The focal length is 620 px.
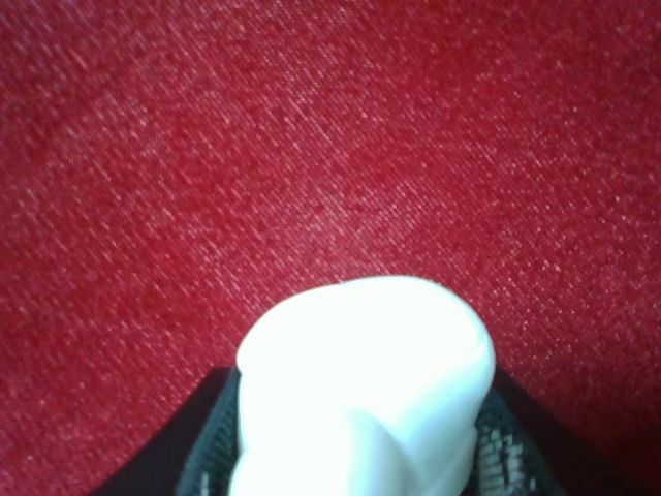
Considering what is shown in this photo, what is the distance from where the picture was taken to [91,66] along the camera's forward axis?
0.385ft

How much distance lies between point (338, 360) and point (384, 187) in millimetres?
37

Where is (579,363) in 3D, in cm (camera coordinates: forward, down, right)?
(12.1, 2.1, 4.8)

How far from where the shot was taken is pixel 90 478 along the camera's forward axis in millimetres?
126

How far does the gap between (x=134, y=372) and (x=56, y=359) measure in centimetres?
1.6

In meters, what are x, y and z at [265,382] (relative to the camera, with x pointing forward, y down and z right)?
(0.098, 0.021, -0.010)

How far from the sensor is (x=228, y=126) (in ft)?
0.388

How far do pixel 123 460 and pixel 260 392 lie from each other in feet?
0.149

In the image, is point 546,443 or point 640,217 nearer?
point 546,443

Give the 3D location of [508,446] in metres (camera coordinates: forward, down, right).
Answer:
(0.085, 0.026, 0.024)

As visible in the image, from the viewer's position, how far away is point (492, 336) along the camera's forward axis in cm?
12.0

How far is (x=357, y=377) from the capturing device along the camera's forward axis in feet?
0.313

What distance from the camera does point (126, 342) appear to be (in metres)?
0.123

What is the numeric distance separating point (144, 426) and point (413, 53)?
0.293ft

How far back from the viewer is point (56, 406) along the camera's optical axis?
12.5cm

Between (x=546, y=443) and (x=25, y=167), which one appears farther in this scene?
(x=25, y=167)

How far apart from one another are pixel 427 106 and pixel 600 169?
0.034 meters

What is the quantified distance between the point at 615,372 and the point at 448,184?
0.159ft

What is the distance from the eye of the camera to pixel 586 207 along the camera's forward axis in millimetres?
118

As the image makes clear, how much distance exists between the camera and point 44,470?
0.126 m
